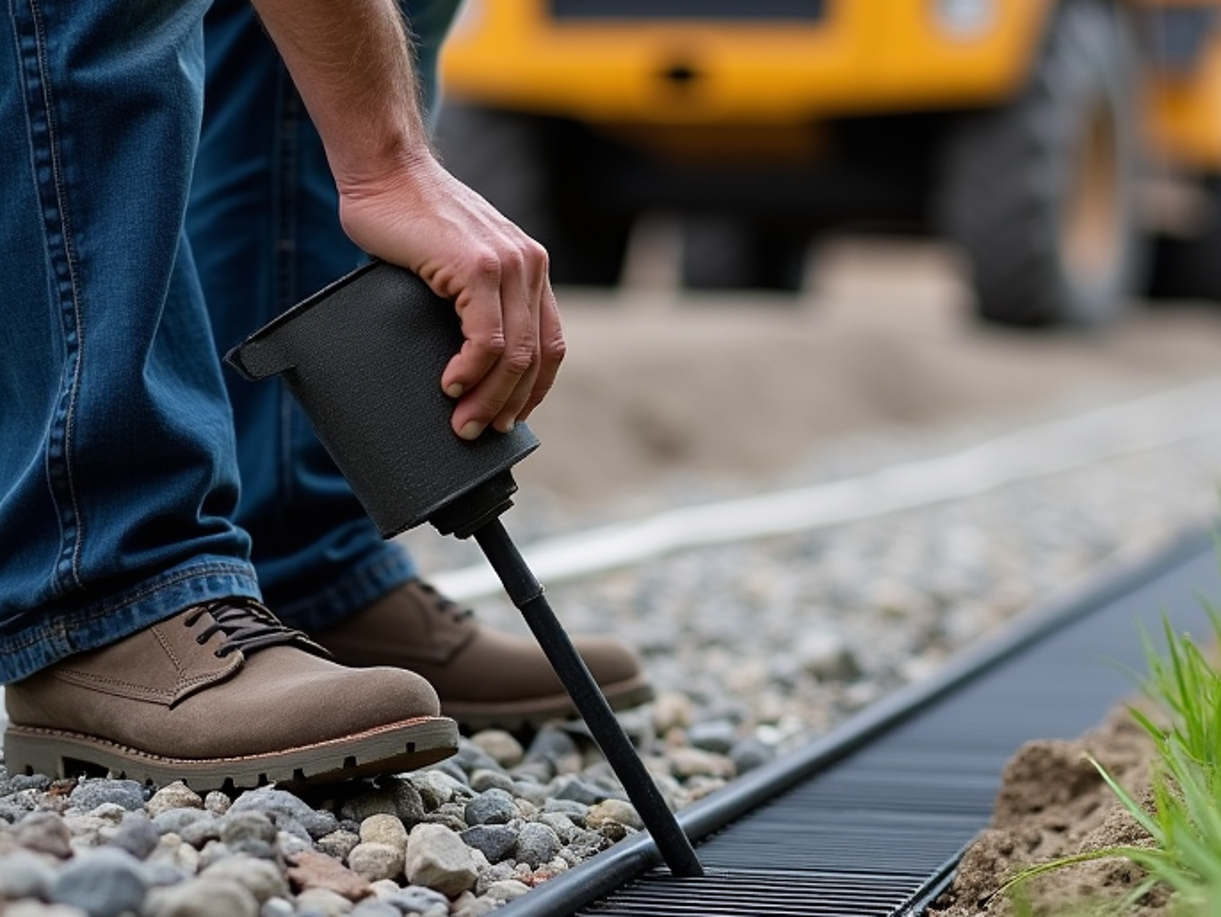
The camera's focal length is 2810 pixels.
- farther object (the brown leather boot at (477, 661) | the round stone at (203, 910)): brown leather boot
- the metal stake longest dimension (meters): 0.26
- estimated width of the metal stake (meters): 0.02
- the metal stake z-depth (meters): 1.76
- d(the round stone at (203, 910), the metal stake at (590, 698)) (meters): 0.31
